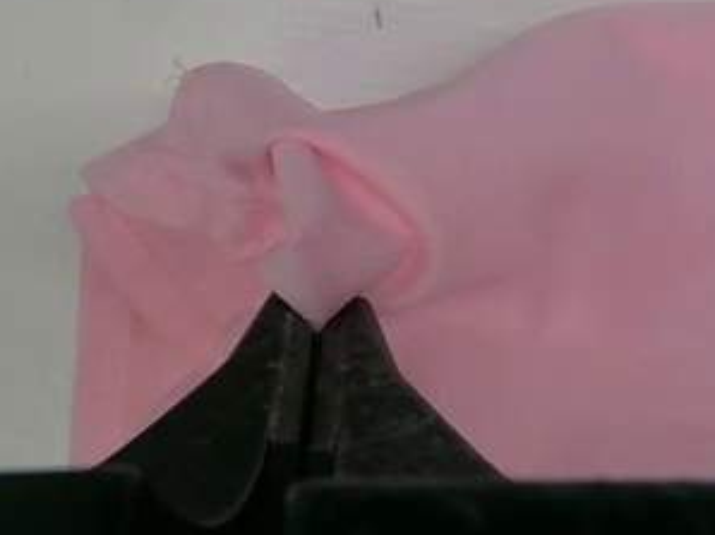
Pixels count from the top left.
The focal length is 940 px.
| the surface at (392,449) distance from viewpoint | 8.5 centimeters. |
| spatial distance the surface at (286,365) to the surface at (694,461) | 18.4 centimeters. |
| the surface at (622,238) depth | 25.4 centimeters. |
